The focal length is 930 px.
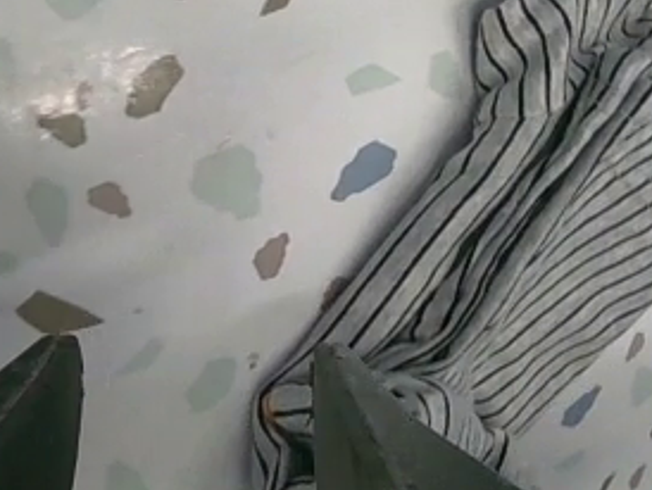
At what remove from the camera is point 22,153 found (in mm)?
159

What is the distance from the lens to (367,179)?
21.6cm

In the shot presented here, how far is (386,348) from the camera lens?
23.2cm

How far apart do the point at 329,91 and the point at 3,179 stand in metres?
0.073

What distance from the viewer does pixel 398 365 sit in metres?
0.231

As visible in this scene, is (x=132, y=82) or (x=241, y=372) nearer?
(x=132, y=82)

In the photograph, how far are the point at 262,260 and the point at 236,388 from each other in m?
0.032

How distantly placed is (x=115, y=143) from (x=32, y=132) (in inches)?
0.66

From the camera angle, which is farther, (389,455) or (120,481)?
(120,481)

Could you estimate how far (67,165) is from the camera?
16.5 cm

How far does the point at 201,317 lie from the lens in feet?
0.651

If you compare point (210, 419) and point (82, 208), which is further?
point (210, 419)

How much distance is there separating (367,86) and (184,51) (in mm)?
49

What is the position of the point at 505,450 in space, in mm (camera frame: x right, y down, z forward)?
(53, 61, 283)

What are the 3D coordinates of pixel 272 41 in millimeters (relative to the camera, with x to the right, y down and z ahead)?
(-11, -41, 185)

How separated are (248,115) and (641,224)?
131 mm

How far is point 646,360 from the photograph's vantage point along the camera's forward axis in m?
0.335

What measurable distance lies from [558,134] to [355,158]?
55 mm

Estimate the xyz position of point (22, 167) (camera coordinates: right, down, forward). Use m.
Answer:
(-0.054, -0.014, 0.160)

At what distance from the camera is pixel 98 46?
16.1cm

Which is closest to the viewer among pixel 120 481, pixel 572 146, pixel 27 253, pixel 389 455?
pixel 389 455

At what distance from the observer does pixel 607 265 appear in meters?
0.265

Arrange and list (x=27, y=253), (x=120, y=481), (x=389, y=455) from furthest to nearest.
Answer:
(x=120, y=481) → (x=27, y=253) → (x=389, y=455)
